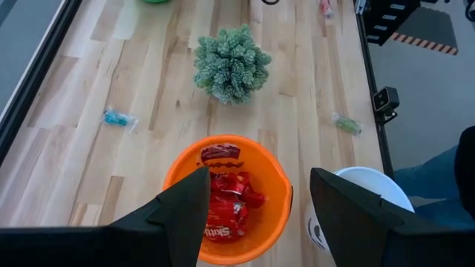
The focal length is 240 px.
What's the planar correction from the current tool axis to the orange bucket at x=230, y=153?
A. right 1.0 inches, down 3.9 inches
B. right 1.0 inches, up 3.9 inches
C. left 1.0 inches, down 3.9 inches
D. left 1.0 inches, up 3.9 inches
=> C. left 1.0 inches, down 3.9 inches
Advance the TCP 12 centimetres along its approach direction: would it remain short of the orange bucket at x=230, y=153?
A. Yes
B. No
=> A. Yes
